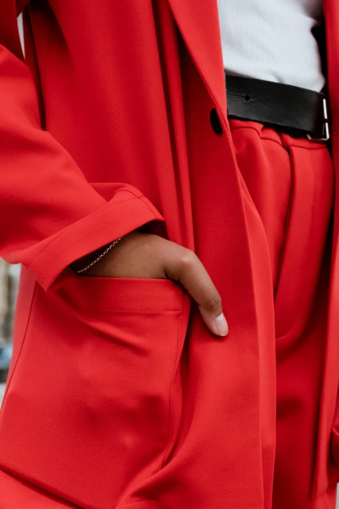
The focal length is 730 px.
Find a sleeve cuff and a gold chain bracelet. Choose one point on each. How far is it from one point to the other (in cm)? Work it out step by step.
Sleeve cuff: pixel (90, 236), depth ≈ 69.6 cm
Gold chain bracelet: pixel (99, 257), depth ≈ 71.8 cm
Offset in the image plane ≈ 2.1 cm
Depth offset = 71.8 − 69.6 = 2.2 cm
Distance = √(offset in the image plane² + depth offset²) = √(2.1² + 2.2²) = 3.0 cm
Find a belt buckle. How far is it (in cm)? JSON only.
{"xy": [324, 127], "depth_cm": 87.4}
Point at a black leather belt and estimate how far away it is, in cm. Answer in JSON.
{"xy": [278, 106], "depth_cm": 82.2}
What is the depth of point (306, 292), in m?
0.86
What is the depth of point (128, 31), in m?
0.76
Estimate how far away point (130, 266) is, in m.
0.71
